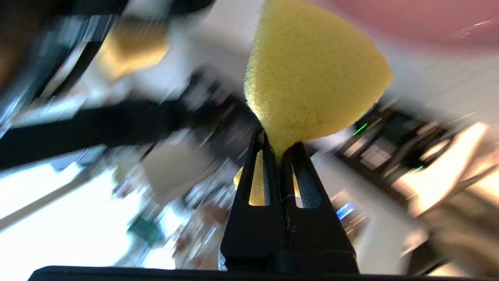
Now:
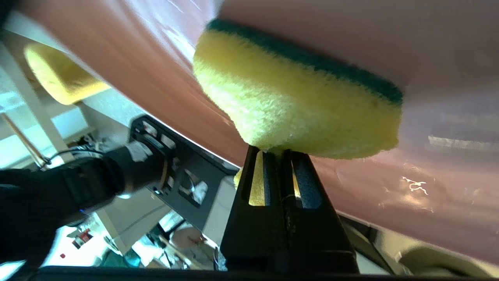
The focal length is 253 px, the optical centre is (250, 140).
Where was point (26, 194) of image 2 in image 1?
[116, 111]
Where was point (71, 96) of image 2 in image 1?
[122, 65]
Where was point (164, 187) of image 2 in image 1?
[214, 137]
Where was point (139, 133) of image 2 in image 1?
[199, 83]
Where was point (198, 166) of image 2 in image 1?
[249, 117]
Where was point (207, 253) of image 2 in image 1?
hidden
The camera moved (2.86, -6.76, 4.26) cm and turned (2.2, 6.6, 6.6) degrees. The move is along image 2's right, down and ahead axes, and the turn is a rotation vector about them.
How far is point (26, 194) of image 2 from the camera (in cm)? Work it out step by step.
In image 1: (116, 111)
Lens distortion: small
Corrected for the turn = (116, 111) rotated by (-2.2, -6.6, -6.6) degrees = (74, 137)
Parallax in y = 137 - 194 = -57 px
Pixels from centre = 137 - 140 = -3 px
Depth = (focal length · move down - pixels from centre · move ahead) / parallax = (253 · (-6.76) - (-3) · 4.26) / (-57) = (-1710.28 - (-12.78)) / (-57) = -1697.5 / (-57) = 29.8 cm
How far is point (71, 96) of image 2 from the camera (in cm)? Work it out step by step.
In image 1: (122, 65)
Lens distortion: small
Corrected for the turn = (122, 65) rotated by (-2.2, -6.6, -6.6) degrees = (77, 88)
Parallax in y = 88 - 96 = -8 px, too small to triangulate
Estimated depth ≈ 176.3 cm
